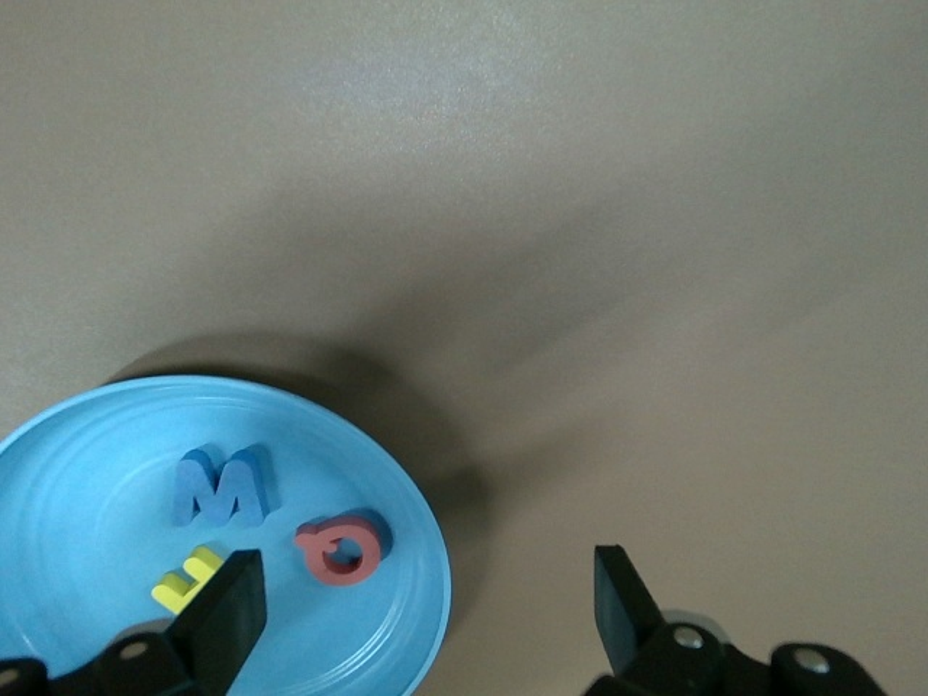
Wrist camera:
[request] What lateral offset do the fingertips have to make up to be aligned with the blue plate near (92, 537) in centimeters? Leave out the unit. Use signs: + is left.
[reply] 15.1
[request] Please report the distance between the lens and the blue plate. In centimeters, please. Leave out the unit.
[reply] 24.1
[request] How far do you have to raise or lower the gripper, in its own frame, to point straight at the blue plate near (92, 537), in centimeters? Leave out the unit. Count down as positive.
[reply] 3.0
